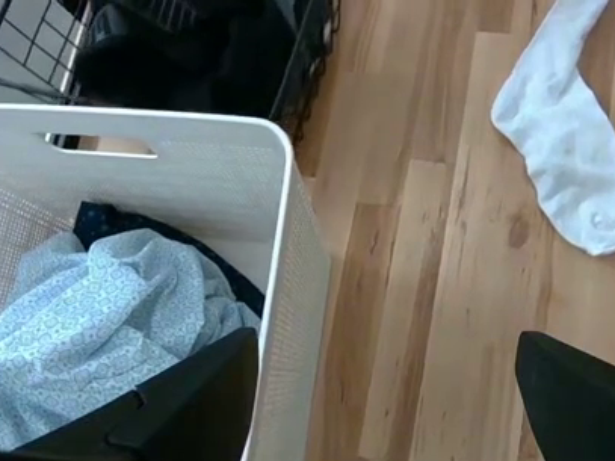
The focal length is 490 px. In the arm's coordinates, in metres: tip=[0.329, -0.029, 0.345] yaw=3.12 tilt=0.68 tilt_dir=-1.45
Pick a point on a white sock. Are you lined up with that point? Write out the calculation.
White sock: at (550, 120)
Spot straight below the gripper: (402, 418)
Error right in the picture ≈ 0.148 m
Error up in the picture ≈ 0.262 m
Picture right, in the arm's axes = (cos(yaw), sin(yaw)) = (cos(3.12), sin(3.12)) = (-1.000, 0.022)
Picture up, in the arm's axes = (-sin(yaw), cos(yaw)) = (-0.022, -1.000)
Move = error right × picture right + error up × picture up = 0.148 × (-1.000, 0.022) + 0.262 × (-0.022, -1.000) = (-0.154, -0.259) m
New position = tip + move = (0.329, -0.029) + (-0.154, -0.259) = (0.175, -0.288) m
Length of the move = √((-0.154)² + (-0.259)²) = 0.301 m
Lined up (within 0.02 m)? 0.301 ≥ 0.02, so no
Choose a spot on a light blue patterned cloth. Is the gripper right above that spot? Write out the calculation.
Light blue patterned cloth: at (121, 307)
Spot straight below the gripper: (402, 418)
Error right in the picture ≈ -0.166 m
Error up in the picture ≈ 0.060 m
Picture right, in the arm's axes = (cos(yaw), sin(yaw)) = (cos(3.12), sin(3.12)) = (-1.000, 0.022)
Picture up, in the arm's axes = (-sin(yaw), cos(yaw)) = (-0.022, -1.000)
Move = error right × picture right + error up × picture up = -0.166 × (-1.000, 0.022) + 0.060 × (-0.022, -1.000) = (0.165, -0.064) m
New position = tip + move = (0.329, -0.029) + (0.165, -0.064) = (0.494, -0.093) m
Length of the move = √(0.165² + (-0.064)²) = 0.177 m
Lined up (within 0.02 m)? 0.177 ≥ 0.02, so no
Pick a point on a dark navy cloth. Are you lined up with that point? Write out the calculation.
Dark navy cloth: at (105, 221)
Spot straight below the gripper: (402, 418)
Error right in the picture ≈ -0.240 m
Error up in the picture ≈ 0.157 m
Picture right, in the arm's axes = (cos(yaw), sin(yaw)) = (cos(3.12), sin(3.12)) = (-1.000, 0.022)
Picture up, in the arm's axes = (-sin(yaw), cos(yaw)) = (-0.022, -1.000)
Move = error right × picture right + error up × picture up = -0.240 × (-1.000, 0.022) + 0.157 × (-0.022, -1.000) = (0.237, -0.162) m
New position = tip + move = (0.329, -0.029) + (0.237, -0.162) = (0.566, -0.191) m
Length of the move = √(0.237² + (-0.162)²) = 0.287 m
Lined up (within 0.02 m)? 0.287 ≥ 0.02, so no
